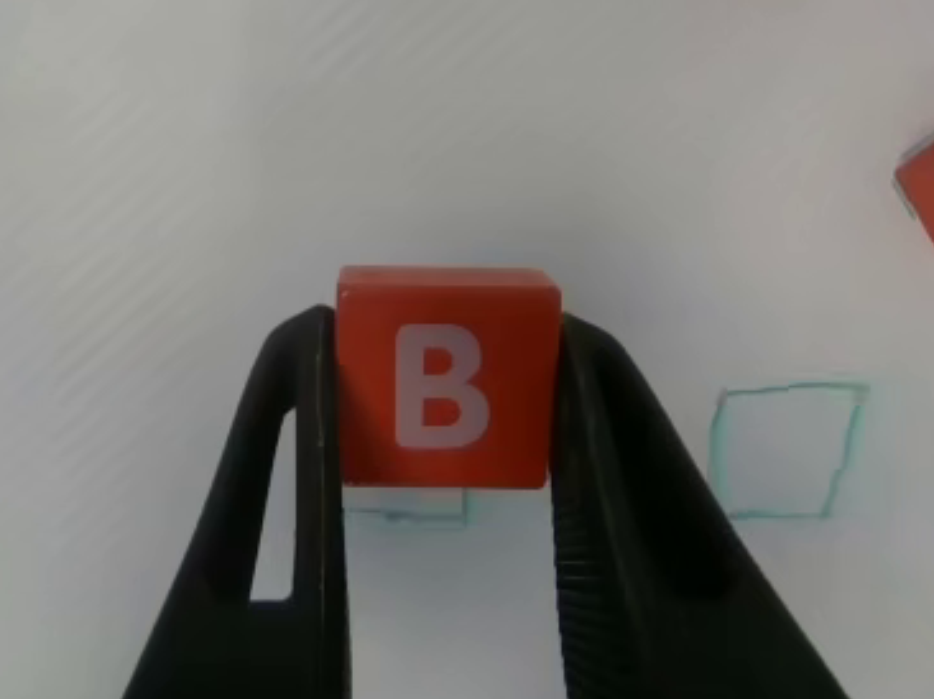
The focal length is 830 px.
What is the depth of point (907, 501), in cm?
24.3
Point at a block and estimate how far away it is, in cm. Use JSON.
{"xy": [445, 327], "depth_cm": 10.9}
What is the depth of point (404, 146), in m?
0.20
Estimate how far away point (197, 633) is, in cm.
7.6
